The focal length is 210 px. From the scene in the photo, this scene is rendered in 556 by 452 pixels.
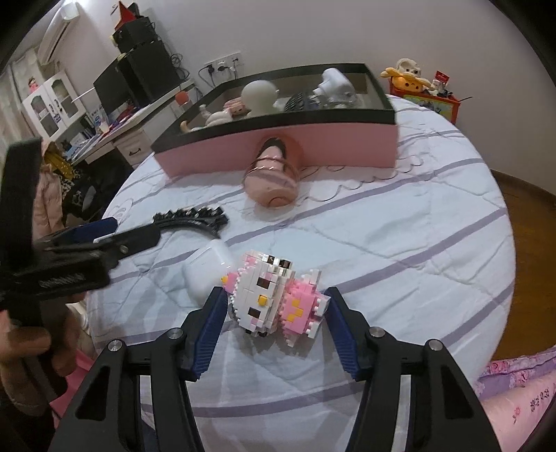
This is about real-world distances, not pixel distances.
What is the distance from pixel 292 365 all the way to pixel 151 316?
0.396ft

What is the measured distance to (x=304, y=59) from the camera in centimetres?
82.3

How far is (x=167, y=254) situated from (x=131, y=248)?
61mm

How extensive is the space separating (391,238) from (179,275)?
0.557 feet

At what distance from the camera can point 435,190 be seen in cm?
14.7

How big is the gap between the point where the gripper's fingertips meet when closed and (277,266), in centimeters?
3.4

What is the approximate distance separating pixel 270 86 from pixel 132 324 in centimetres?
30.4

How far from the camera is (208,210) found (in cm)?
19.0

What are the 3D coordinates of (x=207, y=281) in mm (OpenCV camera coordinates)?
(-45, 29, 138)

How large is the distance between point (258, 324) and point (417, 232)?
0.13m

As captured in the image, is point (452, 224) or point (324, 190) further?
point (324, 190)

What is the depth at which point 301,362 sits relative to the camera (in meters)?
0.11

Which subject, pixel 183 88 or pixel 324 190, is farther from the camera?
pixel 183 88

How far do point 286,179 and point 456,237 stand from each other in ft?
0.47

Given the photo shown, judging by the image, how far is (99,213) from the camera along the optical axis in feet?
4.59

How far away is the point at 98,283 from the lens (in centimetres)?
8.7

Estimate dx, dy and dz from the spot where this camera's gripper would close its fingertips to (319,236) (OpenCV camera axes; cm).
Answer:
(3.2, -3.7, 2.5)

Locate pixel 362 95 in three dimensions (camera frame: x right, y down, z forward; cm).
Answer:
(15.2, -24.4, 28.3)

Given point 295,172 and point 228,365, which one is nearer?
point 228,365

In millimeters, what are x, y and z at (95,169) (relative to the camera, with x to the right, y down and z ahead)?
(-1483, -567, 1246)

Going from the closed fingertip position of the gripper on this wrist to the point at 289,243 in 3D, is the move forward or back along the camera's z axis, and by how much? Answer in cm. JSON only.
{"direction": "forward", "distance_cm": 3.0}

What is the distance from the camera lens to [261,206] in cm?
19.0

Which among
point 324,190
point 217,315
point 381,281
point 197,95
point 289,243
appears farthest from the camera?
point 197,95

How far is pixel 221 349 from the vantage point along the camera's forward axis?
0.402 ft

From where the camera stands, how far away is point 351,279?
0.13 meters

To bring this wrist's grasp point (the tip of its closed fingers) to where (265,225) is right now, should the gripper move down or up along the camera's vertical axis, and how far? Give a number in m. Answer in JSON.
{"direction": "up", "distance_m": 0.047}

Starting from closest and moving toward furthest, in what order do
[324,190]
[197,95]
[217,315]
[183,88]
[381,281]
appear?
[217,315]
[381,281]
[324,190]
[183,88]
[197,95]
